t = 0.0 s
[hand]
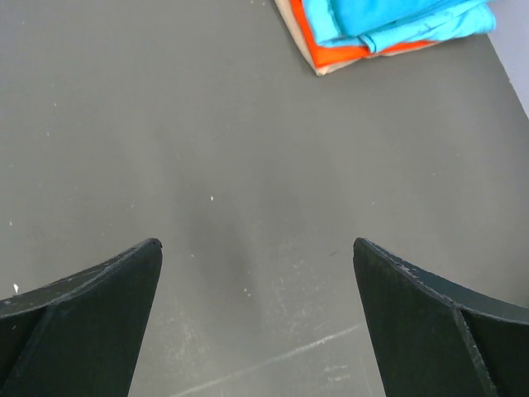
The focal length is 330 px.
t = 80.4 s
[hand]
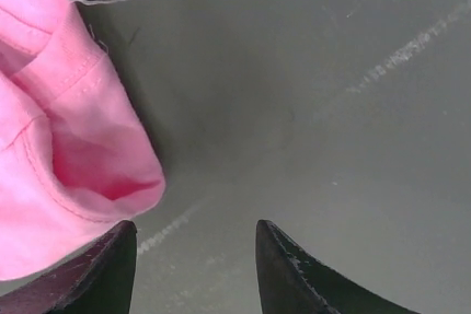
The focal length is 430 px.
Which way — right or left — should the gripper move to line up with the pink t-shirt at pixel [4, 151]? left
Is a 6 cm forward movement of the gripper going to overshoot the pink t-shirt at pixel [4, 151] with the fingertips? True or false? true
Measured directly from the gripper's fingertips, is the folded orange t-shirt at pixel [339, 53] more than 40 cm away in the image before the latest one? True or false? false
